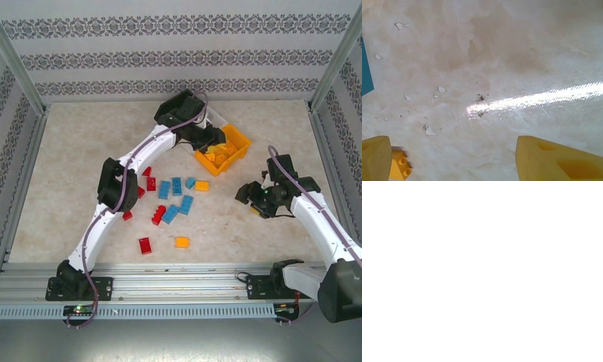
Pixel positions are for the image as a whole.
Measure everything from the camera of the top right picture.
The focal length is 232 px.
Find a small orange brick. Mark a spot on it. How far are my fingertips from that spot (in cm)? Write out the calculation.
Where the fingertips would meet: at (453, 147), depth ≈ 9.3 cm
Small orange brick: at (400, 164), depth ≈ 27.6 cm
Ahead = object depth - fingertip depth = 27.6 - 9.3 = 18.3 cm
Right of the fingertips ≈ -6.3 cm
Down from the fingertips ≈ 9.1 cm
Total distance = √(ahead² + right² + down²) = √(18.3² + (-6.3)² + 9.1²) = 21.4 cm
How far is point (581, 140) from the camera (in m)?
0.172
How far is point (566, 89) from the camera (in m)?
0.165
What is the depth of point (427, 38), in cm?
21.0
